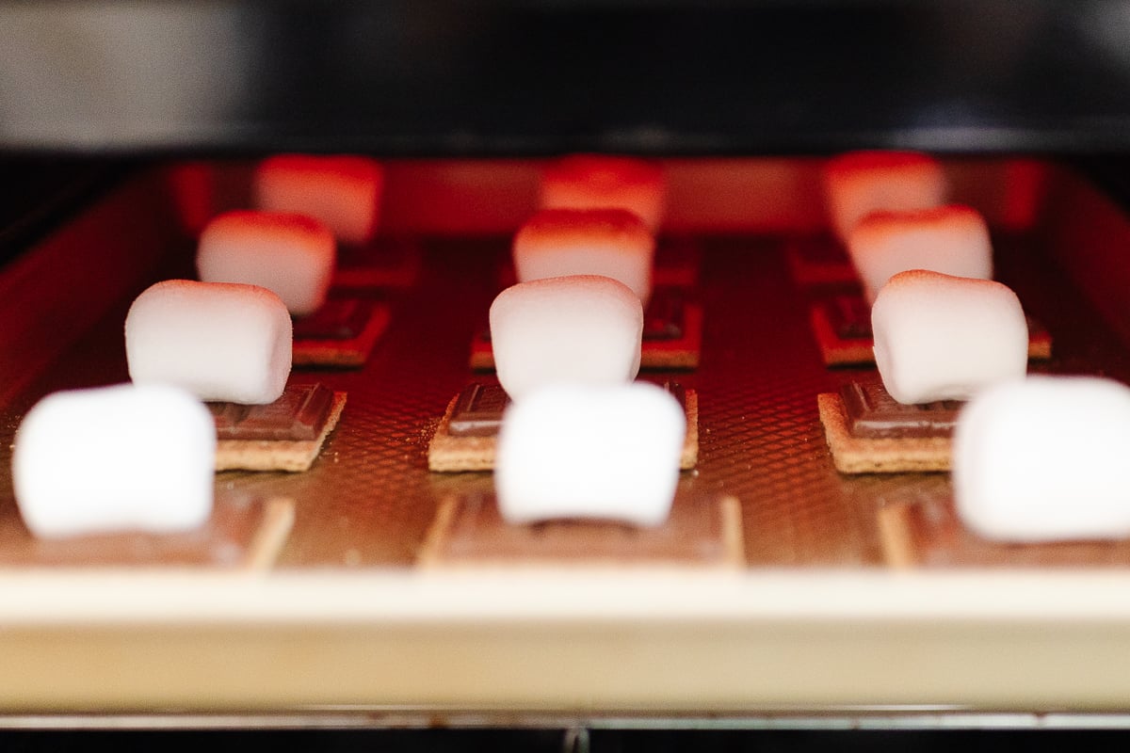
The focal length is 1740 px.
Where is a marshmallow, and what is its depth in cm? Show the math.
Location: (115, 462)
Edges: (11, 471), (215, 451)
Apparent span = sqrt((215 - 11)^2 + (471 - 451)^2) = 205 px
True span ≈ 3.8 cm
Distance = focal length * true span / apparent span = 1740 * 3.8 / 205 = 32.3 cm
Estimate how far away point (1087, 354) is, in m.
0.431
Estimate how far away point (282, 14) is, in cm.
30.1
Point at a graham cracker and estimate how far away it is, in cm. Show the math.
Location: (584, 537)
Edges: (426, 537), (742, 537)
Apparent span = 742 - 426 = 316 px
True span ≈ 6.0 cm
Distance = focal length * true span / apparent span = 1740 * 6.0 / 316 = 33.0 cm
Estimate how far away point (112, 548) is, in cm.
33.1
